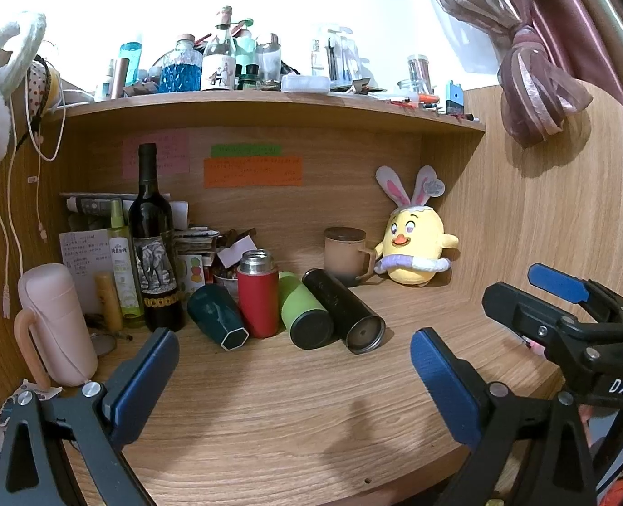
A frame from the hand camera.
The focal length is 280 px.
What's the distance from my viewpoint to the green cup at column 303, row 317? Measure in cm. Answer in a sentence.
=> Measured from the camera, the green cup at column 303, row 317 is 36.9 cm away.
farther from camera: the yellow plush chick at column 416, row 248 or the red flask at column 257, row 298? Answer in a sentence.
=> Of the pair the yellow plush chick at column 416, row 248 and the red flask at column 257, row 298, the one farther out is the yellow plush chick.
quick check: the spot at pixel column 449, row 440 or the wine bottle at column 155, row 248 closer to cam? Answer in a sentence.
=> Out of the spot at pixel column 449, row 440 and the wine bottle at column 155, row 248, closest to the camera is the spot at pixel column 449, row 440.
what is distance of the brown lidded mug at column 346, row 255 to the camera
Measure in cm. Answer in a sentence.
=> The brown lidded mug at column 346, row 255 lies at roughly 57.3 cm from the camera.
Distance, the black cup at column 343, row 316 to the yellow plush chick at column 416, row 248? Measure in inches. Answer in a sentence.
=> The distance separating the black cup at column 343, row 316 and the yellow plush chick at column 416, row 248 is roughly 10.3 in.
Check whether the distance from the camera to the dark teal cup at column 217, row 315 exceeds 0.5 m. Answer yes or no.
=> No.
